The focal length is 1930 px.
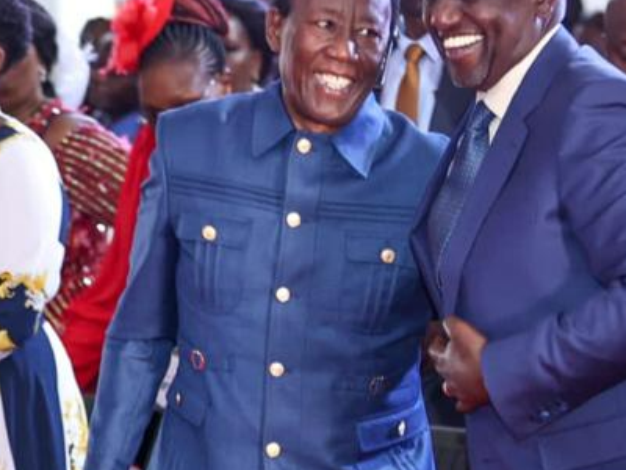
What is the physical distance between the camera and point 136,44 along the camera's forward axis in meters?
5.11

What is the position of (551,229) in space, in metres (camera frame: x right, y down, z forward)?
(0.35, -0.01, 2.86)

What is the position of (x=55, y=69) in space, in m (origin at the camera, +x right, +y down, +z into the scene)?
(-0.82, -0.53, 6.17)

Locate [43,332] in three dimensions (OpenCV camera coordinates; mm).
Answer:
(-611, 221, 4375)

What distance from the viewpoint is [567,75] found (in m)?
2.94

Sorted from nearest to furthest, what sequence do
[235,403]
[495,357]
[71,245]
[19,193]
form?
[495,357] < [235,403] < [19,193] < [71,245]

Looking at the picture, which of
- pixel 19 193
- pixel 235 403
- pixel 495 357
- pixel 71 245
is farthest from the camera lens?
pixel 71 245

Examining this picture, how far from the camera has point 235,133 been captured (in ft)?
11.3

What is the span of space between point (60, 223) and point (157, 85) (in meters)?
0.90

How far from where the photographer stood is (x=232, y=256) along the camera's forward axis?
132 inches

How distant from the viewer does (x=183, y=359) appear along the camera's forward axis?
3418 mm

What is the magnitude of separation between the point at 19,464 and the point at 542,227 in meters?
1.76

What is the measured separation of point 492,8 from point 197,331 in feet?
2.63

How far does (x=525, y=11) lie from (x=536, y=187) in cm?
31

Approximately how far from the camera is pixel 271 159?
3409mm

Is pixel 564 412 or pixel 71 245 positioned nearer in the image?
pixel 564 412

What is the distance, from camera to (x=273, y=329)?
3.31 meters

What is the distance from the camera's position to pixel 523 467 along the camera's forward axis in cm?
292

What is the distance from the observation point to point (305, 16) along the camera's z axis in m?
3.40

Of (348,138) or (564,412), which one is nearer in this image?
(564,412)

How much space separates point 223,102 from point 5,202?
846 mm

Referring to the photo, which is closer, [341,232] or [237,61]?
[341,232]

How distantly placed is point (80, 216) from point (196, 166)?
191 cm
